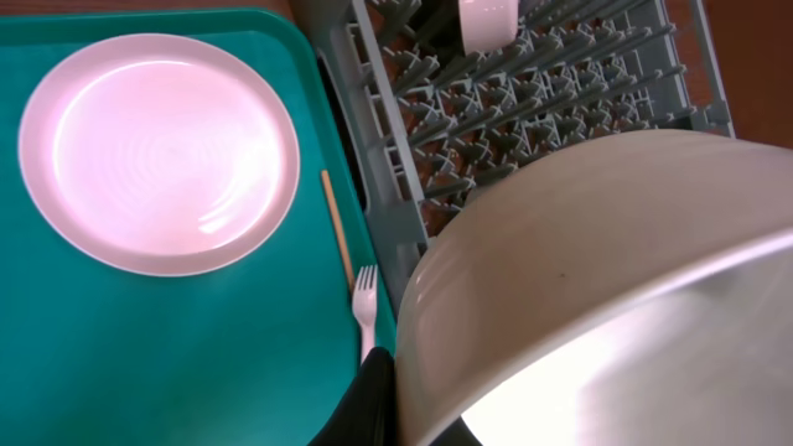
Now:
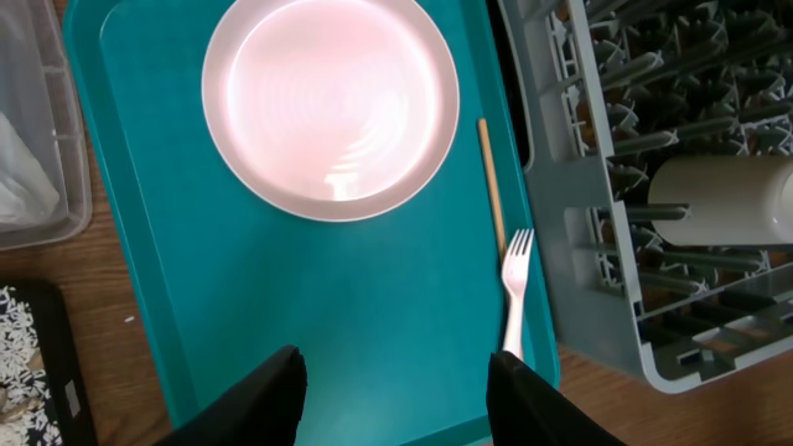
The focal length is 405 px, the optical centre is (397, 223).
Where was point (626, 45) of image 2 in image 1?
[440, 105]
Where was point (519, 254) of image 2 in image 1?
[367, 288]
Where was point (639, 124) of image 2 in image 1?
[458, 168]
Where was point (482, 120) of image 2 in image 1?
[324, 171]
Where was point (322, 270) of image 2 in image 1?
[174, 324]
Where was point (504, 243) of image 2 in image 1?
[352, 276]
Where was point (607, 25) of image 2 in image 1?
[424, 89]
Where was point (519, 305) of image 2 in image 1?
[371, 335]
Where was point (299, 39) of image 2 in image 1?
[136, 100]
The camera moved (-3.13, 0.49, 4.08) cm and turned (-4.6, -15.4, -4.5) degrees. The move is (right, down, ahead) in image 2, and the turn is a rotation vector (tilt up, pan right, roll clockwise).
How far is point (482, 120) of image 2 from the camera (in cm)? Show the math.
In image 1: (324, 171)
Lens distortion: small
With the camera's turn undone = (324, 171) rotated by (4.6, 15.4, 4.5) degrees = (439, 137)
Disparity in x = 439 - 482 = -43 px
Pixels from centre = 439 - 397 = 42 px
Depth = (focal length * move right - pixels from centre * move ahead) / disparity = (405 * (-3.13) - 42 * 4.08) / (-43) = (-1267.65 - 171.36) / (-43) = -1439.01 / (-43) = 33.5 cm
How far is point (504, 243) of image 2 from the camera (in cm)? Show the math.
In image 1: (352, 276)
Lens distortion: small
With the camera's turn undone = (352, 276) rotated by (4.6, 15.4, 4.5) degrees = (459, 244)
Disparity in x = 459 - 504 = -45 px
Pixels from centre = 459 - 397 = 62 px
Depth = (focal length * move right - pixels from centre * move ahead) / disparity = (405 * (-3.13) - 62 * 4.08) / (-45) = (-1267.65 - 252.96) / (-45) = -1520.61 / (-45) = 33.8 cm
